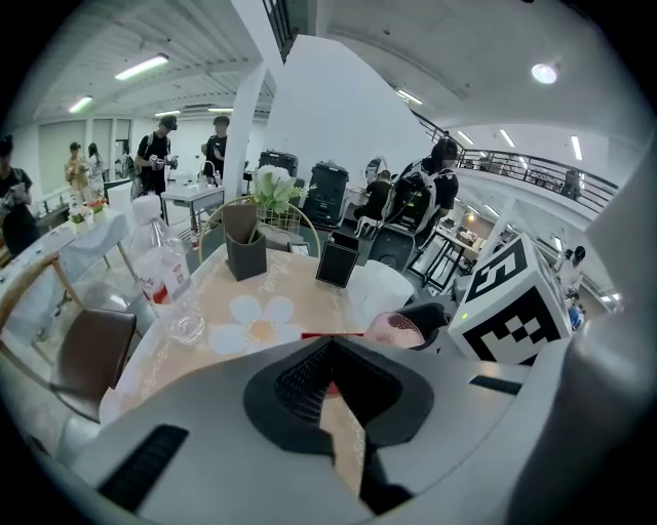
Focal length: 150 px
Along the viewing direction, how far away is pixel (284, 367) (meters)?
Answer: 0.061 meters
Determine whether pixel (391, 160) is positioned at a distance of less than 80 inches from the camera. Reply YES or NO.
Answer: NO
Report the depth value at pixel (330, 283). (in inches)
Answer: 16.5 inches
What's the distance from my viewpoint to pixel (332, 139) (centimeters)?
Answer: 239.1 centimeters
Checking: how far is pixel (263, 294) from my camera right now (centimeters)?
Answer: 32.6 centimeters
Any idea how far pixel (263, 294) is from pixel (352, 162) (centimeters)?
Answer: 312.7 centimeters
